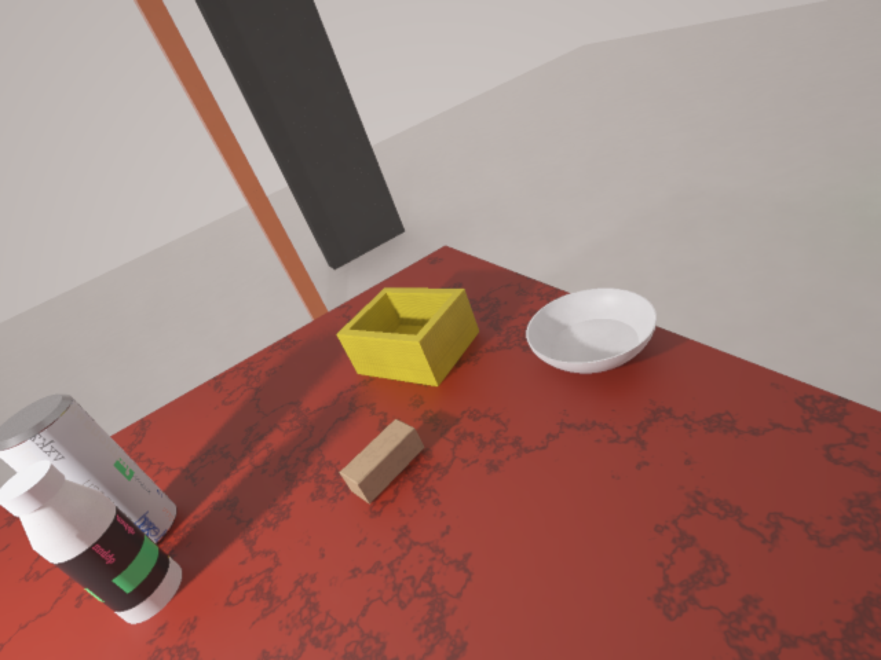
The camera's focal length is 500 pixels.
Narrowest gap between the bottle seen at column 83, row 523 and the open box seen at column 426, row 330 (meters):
0.217
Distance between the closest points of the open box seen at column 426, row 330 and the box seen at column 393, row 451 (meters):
0.061
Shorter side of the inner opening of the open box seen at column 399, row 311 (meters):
0.064
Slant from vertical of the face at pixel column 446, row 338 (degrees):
0
